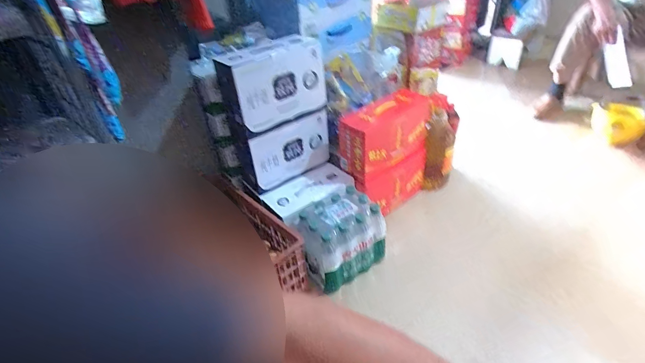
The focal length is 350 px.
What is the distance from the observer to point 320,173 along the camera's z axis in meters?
1.25

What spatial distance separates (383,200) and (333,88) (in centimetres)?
45.4

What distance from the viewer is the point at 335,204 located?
1.11 meters

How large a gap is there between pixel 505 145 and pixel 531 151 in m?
0.12

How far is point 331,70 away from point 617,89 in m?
1.44

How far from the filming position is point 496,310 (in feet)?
4.11

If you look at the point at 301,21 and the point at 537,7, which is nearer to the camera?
the point at 301,21

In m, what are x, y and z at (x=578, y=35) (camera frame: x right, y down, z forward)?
(1.242, -0.709, 1.716)

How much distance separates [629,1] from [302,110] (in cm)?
186.0

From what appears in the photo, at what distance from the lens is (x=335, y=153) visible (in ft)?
4.08

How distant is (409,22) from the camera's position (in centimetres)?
130.0

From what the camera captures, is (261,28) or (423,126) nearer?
(261,28)

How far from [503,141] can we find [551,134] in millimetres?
361

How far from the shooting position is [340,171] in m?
1.24

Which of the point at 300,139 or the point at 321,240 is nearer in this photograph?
the point at 321,240

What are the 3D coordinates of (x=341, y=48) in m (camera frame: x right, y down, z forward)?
(0.072, -0.503, 1.338)

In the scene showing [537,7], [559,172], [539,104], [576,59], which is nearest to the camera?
[559,172]

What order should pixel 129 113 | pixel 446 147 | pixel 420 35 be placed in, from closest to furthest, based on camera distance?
pixel 129 113, pixel 420 35, pixel 446 147

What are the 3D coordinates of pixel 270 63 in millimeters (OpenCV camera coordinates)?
(-147, -338, 1010)

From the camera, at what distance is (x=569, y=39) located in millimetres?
1761

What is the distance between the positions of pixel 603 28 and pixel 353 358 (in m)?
2.09

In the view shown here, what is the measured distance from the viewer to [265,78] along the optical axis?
1011 mm

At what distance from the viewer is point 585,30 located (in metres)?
1.69
